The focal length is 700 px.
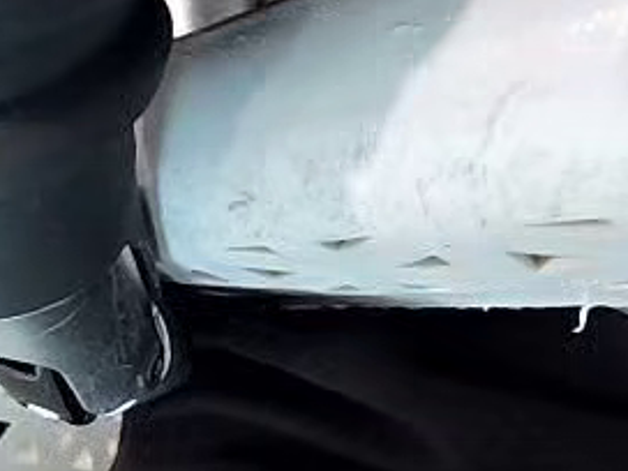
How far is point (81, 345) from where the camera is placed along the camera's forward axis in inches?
3.12

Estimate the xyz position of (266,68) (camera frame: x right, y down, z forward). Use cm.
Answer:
(-0.5, -1.7, 6.9)

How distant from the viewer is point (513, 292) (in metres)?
0.07

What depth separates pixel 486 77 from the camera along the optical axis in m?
0.06

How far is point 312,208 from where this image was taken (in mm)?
67

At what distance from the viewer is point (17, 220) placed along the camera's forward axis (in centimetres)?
5.9

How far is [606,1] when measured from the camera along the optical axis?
0.05 meters

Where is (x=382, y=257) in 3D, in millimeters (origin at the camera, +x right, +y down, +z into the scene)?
(6, 2, 68)

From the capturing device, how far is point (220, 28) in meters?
0.08

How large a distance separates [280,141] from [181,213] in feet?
0.06

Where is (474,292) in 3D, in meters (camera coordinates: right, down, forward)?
(0.016, 0.005, 0.070)

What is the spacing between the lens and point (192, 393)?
0.11 meters

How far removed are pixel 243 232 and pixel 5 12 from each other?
0.04 metres

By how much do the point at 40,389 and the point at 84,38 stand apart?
5.0cm

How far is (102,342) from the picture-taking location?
0.08 m
